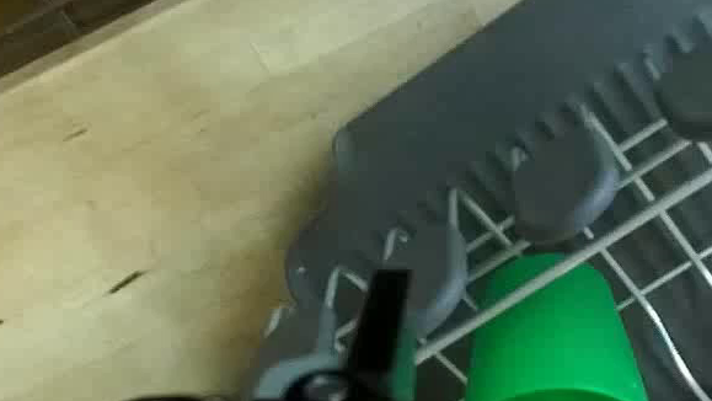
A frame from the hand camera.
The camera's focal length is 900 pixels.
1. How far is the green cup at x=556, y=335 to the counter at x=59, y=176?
The Euclidean distance from the green cup at x=556, y=335 to the counter at x=59, y=176 measures 23.6 cm.
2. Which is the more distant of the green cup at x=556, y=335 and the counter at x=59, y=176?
Of the green cup at x=556, y=335 and the counter at x=59, y=176, the more distant from the viewpoint is the counter.
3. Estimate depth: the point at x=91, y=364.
The point at x=91, y=364 lies at roughly 49.1 cm from the camera.
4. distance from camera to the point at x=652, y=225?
The point at x=652, y=225 sits 40.3 cm from the camera.
